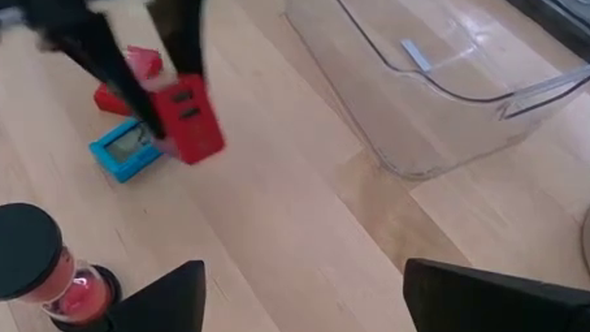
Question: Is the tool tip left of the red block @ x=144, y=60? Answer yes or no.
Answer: no

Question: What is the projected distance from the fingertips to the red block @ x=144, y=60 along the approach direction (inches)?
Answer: 11 in

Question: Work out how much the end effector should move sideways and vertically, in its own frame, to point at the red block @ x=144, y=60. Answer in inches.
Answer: left: 5 in, up: 2 in

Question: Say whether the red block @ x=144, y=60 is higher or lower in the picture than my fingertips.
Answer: higher

